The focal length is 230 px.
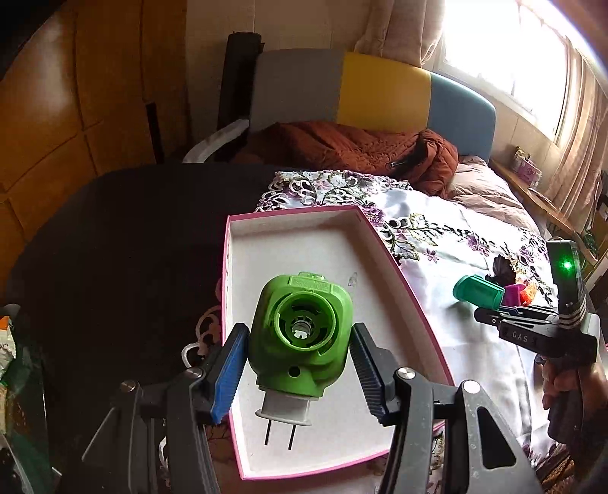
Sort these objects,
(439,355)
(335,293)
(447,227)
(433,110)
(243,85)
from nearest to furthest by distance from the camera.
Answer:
(335,293) < (439,355) < (447,227) < (433,110) < (243,85)

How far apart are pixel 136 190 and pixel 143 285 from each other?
31.5 centimetres

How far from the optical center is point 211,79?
3.092 feet

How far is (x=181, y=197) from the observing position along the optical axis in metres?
0.39

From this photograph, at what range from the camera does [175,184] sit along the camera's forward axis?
431 mm

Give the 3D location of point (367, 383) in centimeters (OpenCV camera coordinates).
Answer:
(2.7, 4.6, 8.0)

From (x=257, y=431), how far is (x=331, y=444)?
0.06 m

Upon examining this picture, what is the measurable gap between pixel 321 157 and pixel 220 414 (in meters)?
0.67

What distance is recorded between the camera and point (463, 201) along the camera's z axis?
56.1cm

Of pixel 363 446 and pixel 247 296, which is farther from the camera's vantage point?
pixel 247 296

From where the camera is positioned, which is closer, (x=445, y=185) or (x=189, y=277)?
(x=189, y=277)

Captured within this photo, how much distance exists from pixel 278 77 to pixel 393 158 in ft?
1.98

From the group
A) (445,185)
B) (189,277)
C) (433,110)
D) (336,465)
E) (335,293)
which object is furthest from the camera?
(433,110)

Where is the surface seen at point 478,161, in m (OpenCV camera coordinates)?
(0.781, -0.451, 0.716)

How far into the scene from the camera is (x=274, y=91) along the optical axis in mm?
777

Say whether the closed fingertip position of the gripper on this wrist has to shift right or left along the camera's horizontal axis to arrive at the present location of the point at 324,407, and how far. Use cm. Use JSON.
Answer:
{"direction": "right", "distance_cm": 2.2}

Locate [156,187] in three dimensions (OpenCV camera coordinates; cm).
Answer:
(-31.3, -17.1, 42.4)

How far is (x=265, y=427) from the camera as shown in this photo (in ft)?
0.52

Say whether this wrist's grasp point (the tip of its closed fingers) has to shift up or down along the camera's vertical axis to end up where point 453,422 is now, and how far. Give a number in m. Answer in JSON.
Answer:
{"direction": "down", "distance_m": 0.018}

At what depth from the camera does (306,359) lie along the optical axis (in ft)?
0.31

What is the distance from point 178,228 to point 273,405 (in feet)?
1.05

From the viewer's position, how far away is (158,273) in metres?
0.27

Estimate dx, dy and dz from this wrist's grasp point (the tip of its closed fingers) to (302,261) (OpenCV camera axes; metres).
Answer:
(0.004, -0.040, 0.157)

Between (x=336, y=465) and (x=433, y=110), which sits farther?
(x=433, y=110)

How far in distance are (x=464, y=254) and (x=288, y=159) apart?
1.857ft

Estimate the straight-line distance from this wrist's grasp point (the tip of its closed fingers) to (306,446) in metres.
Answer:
0.12

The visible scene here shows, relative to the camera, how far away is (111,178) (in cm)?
48.5
